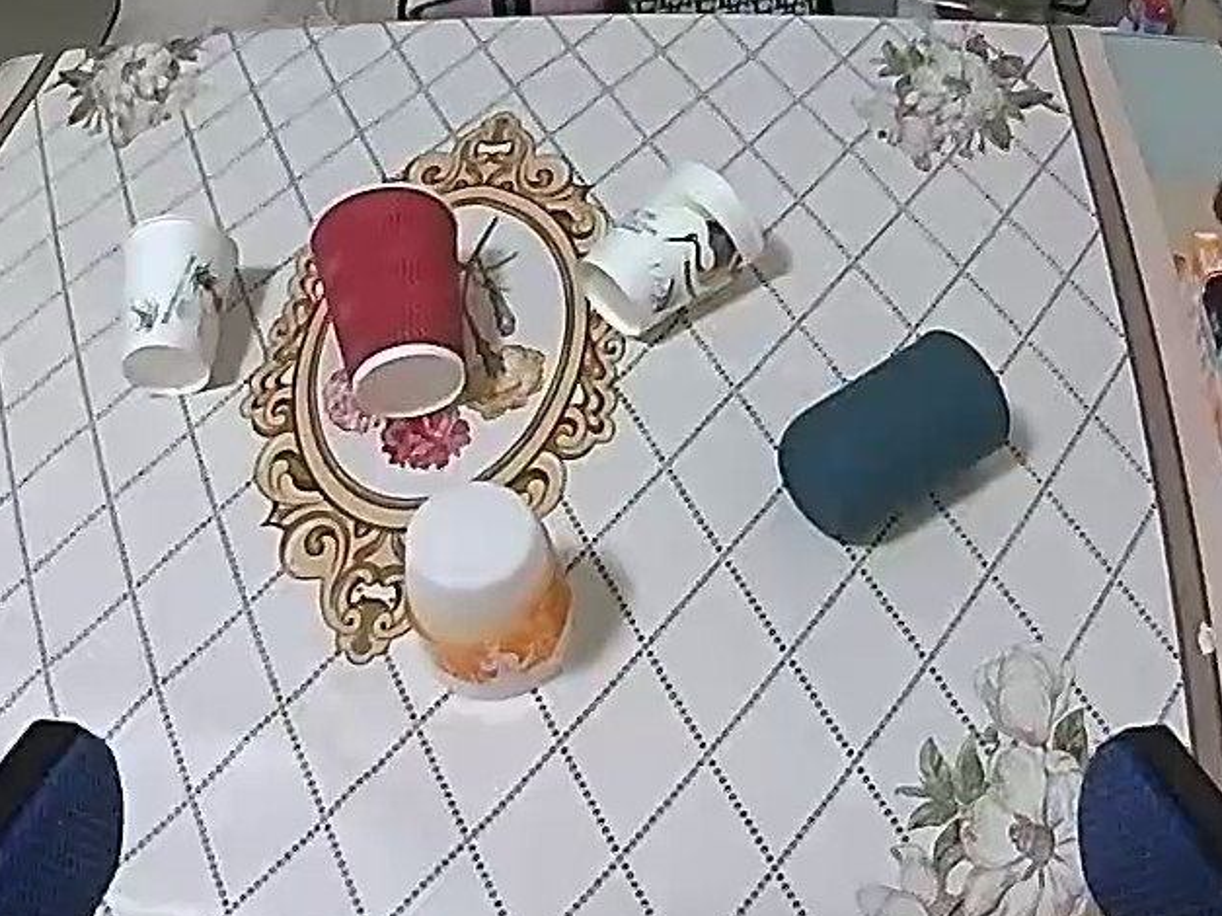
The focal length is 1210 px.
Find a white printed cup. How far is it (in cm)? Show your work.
Location: (679, 252)
Edges: (602, 316), (741, 197)
Apparent size = sqrt((741 - 602)^2 + (316 - 197)^2) = 183 px
Physical size ≈ 11.7 cm
Distance from the camera = focal length * physical size / apparent size = 1210 * 11.7 / 183 = 77.4 cm
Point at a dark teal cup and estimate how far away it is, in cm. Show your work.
Location: (893, 437)
Edges: (853, 376), (940, 506)
Apparent size = sqrt((940 - 853)^2 + (506 - 376)^2) = 156 px
Physical size ≈ 8.5 cm
Distance from the camera = focal length * physical size / apparent size = 1210 * 8.5 / 156 = 65.9 cm
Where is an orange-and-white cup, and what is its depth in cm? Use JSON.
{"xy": [490, 583], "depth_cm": 54.0}
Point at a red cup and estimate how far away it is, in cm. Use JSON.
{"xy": [392, 301], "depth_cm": 68.0}
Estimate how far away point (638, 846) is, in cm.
53.6
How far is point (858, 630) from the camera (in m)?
0.60
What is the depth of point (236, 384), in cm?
71.9
